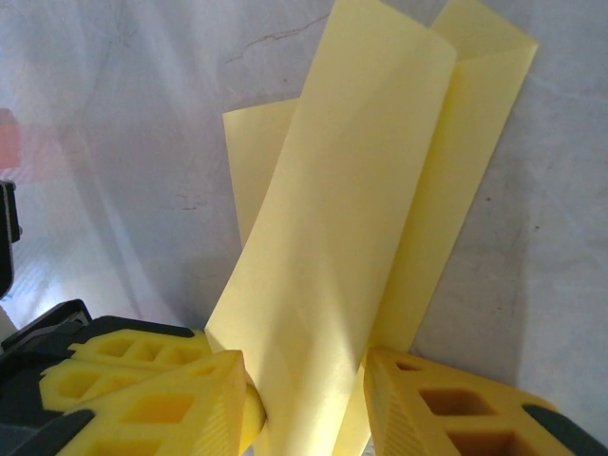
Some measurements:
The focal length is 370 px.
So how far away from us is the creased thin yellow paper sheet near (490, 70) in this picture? I'd say 6 cm.
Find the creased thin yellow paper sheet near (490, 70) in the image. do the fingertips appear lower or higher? The fingertips are lower in the image.
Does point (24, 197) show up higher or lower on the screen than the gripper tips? In the camera image, point (24, 197) appears higher than the gripper tips.
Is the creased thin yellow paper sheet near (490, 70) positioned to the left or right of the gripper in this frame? That's right.
